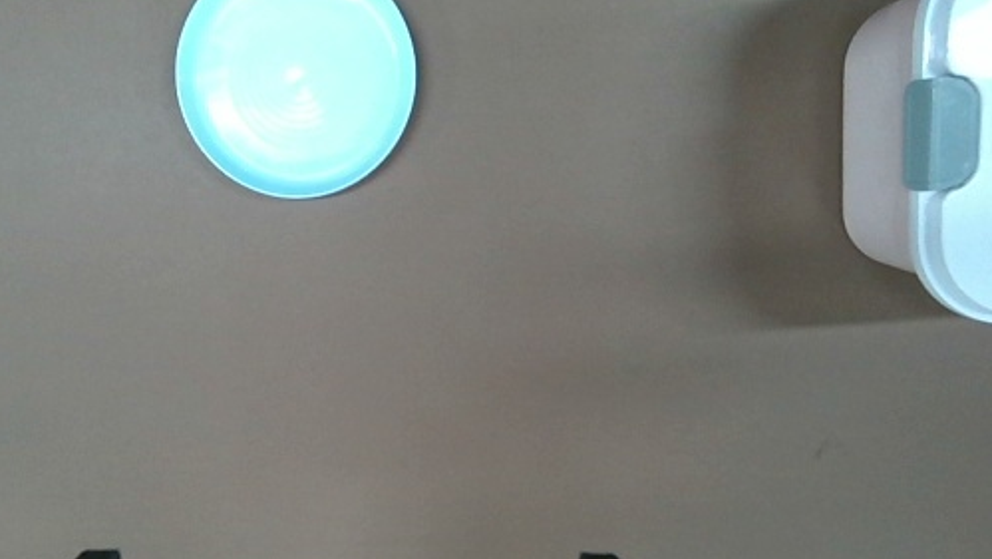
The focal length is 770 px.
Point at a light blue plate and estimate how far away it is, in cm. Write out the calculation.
Pixel: (297, 78)
Opposite edges: (175, 73), (414, 73)
Size in the image = 414 - 175 = 239 px
Physical size ≈ 18.4 cm
Distance = focal length × physical size / size in the image = 770 × 18.4 / 239 = 59.3 cm
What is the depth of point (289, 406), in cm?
65.4
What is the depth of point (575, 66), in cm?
59.7
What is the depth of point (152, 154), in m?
0.621
